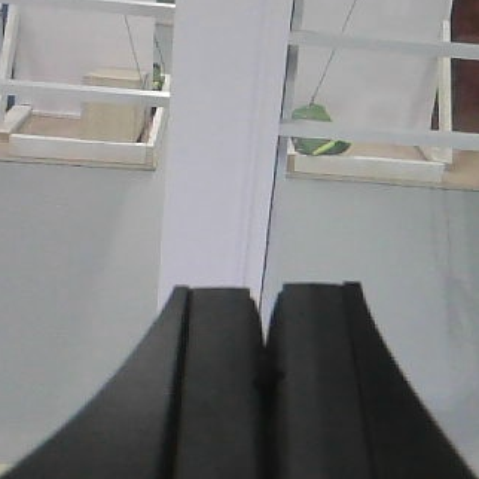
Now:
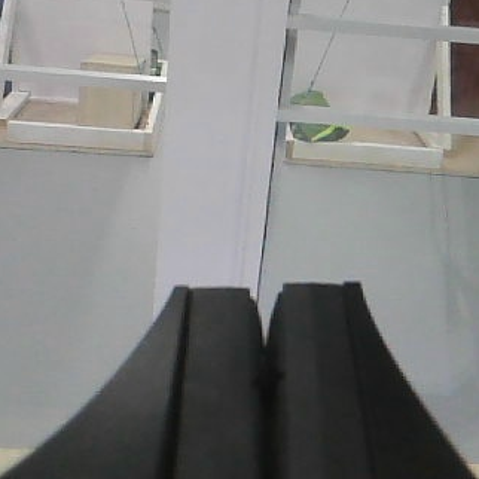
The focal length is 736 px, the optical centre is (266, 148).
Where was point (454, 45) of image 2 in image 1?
[455, 61]
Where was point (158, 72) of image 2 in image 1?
[160, 86]
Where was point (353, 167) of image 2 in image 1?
[354, 181]
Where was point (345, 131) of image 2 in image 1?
[347, 145]
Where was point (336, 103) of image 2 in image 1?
[338, 117]
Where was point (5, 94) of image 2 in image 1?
[7, 108]
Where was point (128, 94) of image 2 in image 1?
[130, 108]
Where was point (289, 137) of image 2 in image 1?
[290, 151]
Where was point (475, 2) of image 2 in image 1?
[475, 18]
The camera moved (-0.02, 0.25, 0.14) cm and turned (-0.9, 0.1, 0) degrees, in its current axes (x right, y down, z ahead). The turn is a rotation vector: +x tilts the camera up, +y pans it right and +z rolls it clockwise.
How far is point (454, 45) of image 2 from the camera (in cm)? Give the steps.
Same point in image 1: (455, 61)
Lens distortion: small
Corrected for the turn = (455, 61) rotated by (0.9, -0.1, 0) degrees = (454, 49)
Disparity in y = 49 - 45 = 4 px, too small to triangulate
Estimated depth ≈ 51.2 cm
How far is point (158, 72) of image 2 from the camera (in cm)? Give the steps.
Same point in image 1: (160, 86)
Lens distortion: small
Corrected for the turn = (160, 86) rotated by (0.9, -0.1, 0) degrees = (159, 74)
Disparity in y = 74 - 72 = 2 px, too small to triangulate
Estimated depth ≈ 51.0 cm
